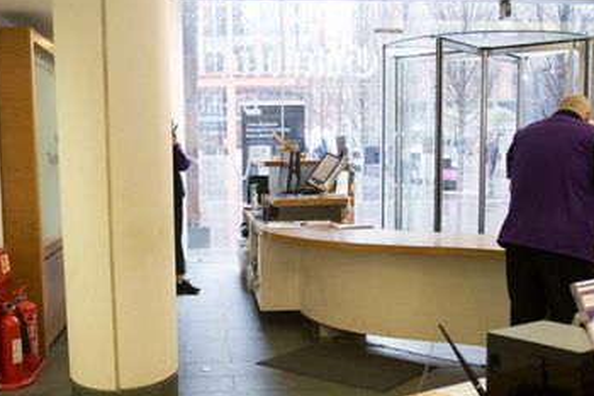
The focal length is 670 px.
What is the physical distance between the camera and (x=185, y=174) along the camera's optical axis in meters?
8.33

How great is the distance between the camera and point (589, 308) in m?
1.37

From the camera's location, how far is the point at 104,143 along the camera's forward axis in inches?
141

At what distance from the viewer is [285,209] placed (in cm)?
581

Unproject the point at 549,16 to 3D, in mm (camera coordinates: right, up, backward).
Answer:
(3162, 2280, -8197)

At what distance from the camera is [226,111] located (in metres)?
8.56

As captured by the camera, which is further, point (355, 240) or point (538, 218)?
point (355, 240)

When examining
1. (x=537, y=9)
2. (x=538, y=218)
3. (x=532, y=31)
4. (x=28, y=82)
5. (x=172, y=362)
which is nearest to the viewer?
(x=538, y=218)

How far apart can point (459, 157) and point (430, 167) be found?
42 centimetres

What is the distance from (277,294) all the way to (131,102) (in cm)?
232

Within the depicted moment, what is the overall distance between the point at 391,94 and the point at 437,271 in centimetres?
402

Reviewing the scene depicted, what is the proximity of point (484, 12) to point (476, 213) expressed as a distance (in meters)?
2.63

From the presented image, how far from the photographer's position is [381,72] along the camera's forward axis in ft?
27.4

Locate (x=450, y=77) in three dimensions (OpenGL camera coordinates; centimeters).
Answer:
(161, 126, -691)

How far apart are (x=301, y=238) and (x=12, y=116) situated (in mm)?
2083

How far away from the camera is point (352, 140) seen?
860 centimetres

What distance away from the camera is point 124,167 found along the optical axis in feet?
11.8

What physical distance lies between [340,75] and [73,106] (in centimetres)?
526

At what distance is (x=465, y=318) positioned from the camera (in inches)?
167

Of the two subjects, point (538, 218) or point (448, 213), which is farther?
point (448, 213)

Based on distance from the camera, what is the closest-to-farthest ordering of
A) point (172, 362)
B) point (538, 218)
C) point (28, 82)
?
point (538, 218) < point (172, 362) < point (28, 82)

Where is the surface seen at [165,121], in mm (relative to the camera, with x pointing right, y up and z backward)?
(-714, 419, -3737)
